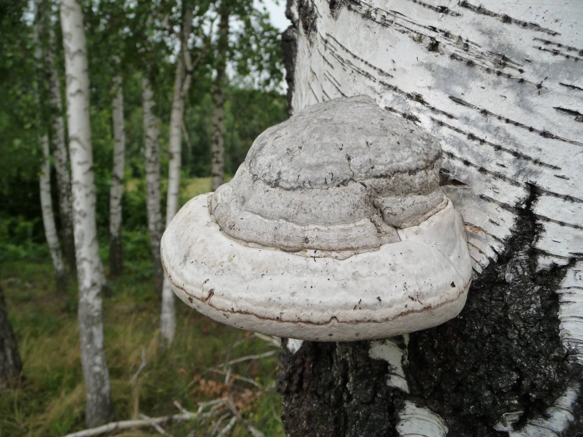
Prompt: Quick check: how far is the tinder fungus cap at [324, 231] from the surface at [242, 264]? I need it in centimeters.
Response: 5.3 centimetres

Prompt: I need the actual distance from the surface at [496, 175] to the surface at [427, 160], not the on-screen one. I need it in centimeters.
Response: 4.3 centimetres

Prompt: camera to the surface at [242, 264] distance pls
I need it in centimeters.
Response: 30.9 centimetres

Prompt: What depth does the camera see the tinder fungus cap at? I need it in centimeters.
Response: 31.1 centimetres

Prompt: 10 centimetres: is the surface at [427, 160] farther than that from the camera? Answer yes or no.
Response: Yes

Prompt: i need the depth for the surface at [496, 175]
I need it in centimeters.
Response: 31.8 centimetres

